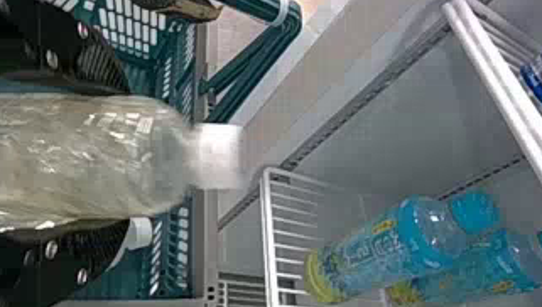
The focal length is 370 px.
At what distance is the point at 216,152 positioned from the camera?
0.16 metres

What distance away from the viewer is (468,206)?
0.30 meters

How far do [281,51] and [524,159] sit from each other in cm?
44.6

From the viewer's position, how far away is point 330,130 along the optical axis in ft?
1.45

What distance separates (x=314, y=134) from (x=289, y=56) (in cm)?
11.7

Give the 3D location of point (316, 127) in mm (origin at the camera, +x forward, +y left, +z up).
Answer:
(435, -52, 31)

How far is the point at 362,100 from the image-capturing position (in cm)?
40.0

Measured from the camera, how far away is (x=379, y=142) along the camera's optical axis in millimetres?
469

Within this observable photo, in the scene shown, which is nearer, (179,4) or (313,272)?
(179,4)

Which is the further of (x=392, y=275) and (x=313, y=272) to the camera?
(x=313, y=272)

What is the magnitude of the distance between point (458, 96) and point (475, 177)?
0.695ft

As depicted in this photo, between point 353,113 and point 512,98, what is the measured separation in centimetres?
20.0

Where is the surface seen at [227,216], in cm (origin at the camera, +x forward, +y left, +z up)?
(61.5, 7.5, -10.6)

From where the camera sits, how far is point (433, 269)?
31.6 centimetres

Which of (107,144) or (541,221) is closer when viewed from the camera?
(107,144)

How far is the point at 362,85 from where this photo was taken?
0.38 meters

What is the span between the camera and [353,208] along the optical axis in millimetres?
582
